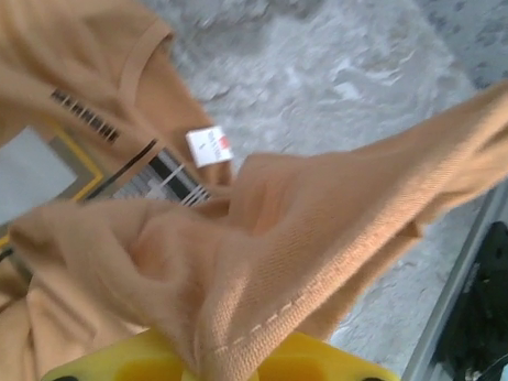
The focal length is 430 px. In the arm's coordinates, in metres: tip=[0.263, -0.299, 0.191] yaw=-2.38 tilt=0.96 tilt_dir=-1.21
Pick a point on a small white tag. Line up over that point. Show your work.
Small white tag: at (208, 144)
Going straight down, the gripper lands at: (67, 348)
Error right in the picture ≈ 0.078 m
Error up in the picture ≈ 0.136 m
Picture right, in the arm's axes = (cos(yaw), sin(yaw)) = (cos(-2.38), sin(-2.38)) = (-0.724, -0.690)
Picture up, in the arm's axes = (-sin(yaw), cos(yaw)) = (0.690, -0.724)
Move = error right × picture right + error up × picture up = 0.078 × (-0.724, -0.690) + 0.136 × (0.690, -0.724) = (0.037, -0.152) m
Goal = tip + move = (0.263, -0.299) + (0.037, -0.152) = (0.300, -0.451) m
Length of the move = √(0.037² + (-0.152)²) = 0.156 m
Already lined up (within 0.02 m)? 0.156 ≥ 0.02, so no
